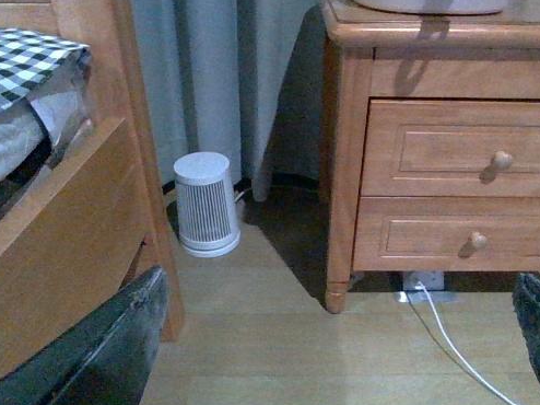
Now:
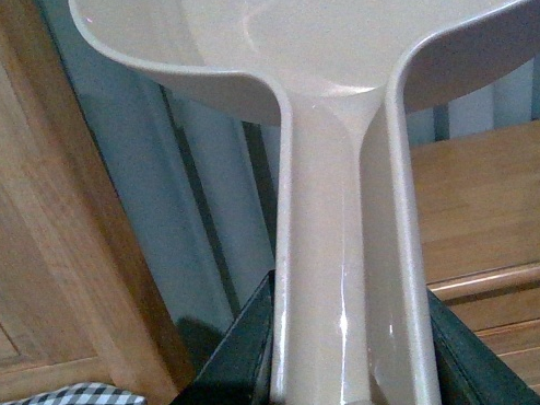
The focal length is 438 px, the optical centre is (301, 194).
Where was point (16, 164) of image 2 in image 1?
out of view
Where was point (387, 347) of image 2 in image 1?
moved
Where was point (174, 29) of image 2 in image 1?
out of view
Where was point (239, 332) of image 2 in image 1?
on the gripper
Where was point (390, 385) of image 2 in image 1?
moved
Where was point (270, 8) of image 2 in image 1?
out of view
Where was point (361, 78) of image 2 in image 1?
out of view
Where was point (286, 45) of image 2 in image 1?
out of view
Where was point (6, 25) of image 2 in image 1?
out of view
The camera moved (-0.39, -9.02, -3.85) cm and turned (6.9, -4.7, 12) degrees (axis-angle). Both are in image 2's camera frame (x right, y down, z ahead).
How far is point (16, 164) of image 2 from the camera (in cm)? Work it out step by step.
Same point in image 1: out of view, so can't triangulate
Depth ~ 37.2 cm
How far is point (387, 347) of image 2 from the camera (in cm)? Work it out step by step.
Same point in image 1: it moved, so can't triangulate
Depth ~ 7.9 cm
